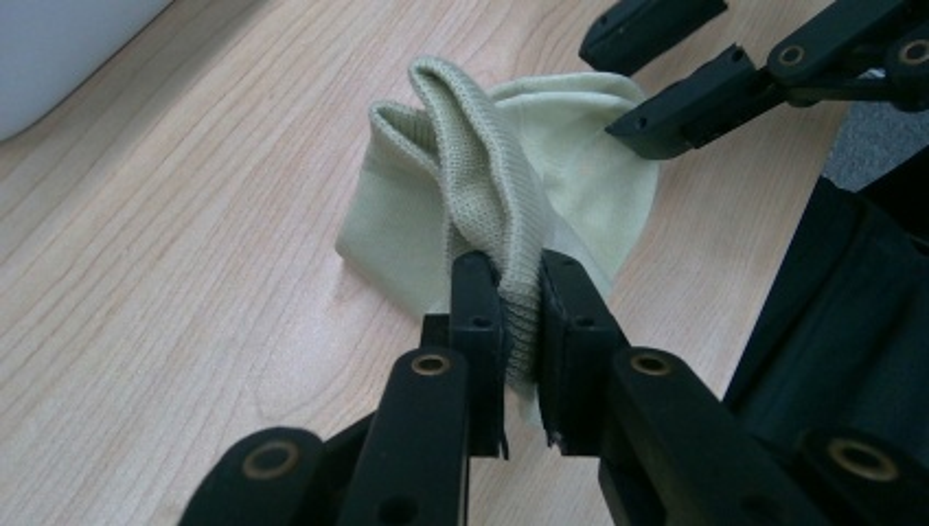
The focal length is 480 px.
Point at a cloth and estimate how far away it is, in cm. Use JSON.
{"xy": [498, 176], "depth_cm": 9.8}
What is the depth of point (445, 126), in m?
0.104
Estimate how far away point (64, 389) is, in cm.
14.0
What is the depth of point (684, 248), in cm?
17.6
